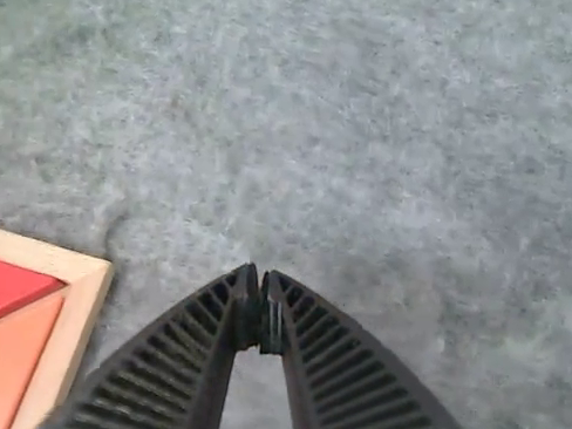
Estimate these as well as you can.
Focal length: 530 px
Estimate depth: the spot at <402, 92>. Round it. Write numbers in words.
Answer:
twenty-two centimetres
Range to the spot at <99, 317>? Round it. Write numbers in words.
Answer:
eighteen centimetres
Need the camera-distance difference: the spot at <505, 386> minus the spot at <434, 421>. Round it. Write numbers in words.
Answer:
ten centimetres
